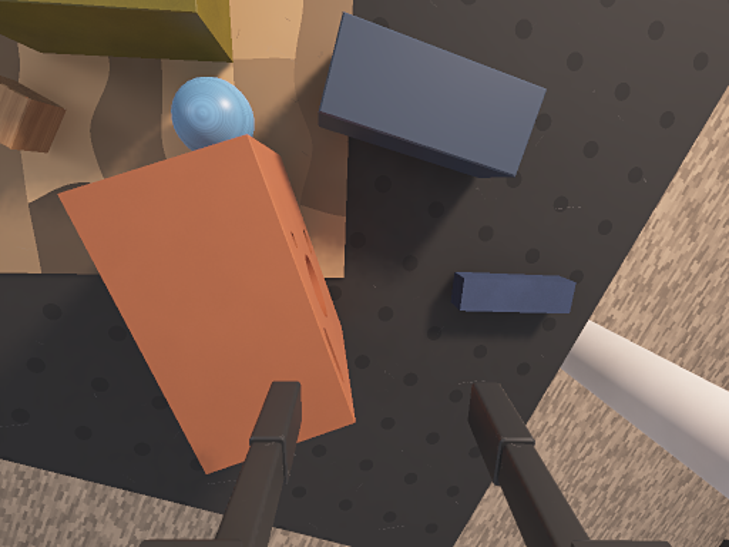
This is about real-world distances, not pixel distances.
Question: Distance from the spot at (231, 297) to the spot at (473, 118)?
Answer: 150 mm

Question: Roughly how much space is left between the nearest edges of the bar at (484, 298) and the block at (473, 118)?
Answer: 67 mm

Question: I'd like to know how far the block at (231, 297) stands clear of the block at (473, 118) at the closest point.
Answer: 30 mm

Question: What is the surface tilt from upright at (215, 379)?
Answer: 90 deg

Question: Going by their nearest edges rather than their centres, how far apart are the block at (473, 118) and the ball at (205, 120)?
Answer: 36 mm

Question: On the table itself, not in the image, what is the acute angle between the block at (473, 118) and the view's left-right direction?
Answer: 16 deg

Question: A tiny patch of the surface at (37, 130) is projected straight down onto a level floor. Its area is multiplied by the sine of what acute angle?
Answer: 0 deg

